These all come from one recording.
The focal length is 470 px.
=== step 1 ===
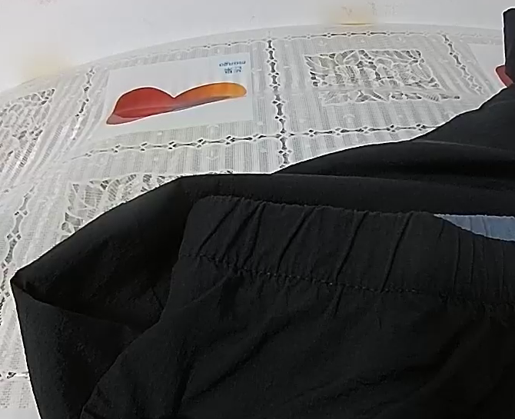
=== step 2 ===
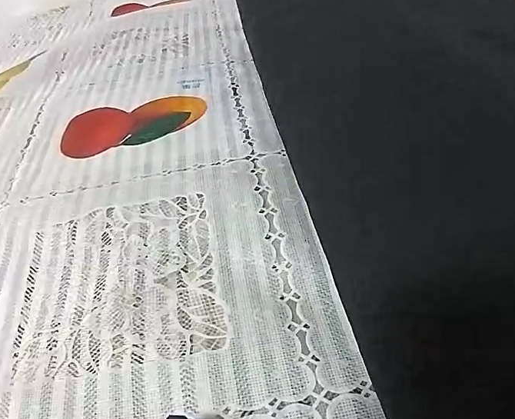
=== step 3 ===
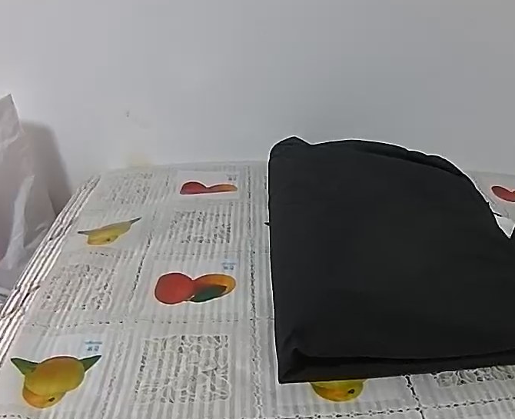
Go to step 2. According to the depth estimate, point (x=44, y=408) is 126 mm from the camera.
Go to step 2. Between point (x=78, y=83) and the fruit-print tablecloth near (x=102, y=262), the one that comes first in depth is the fruit-print tablecloth near (x=102, y=262).
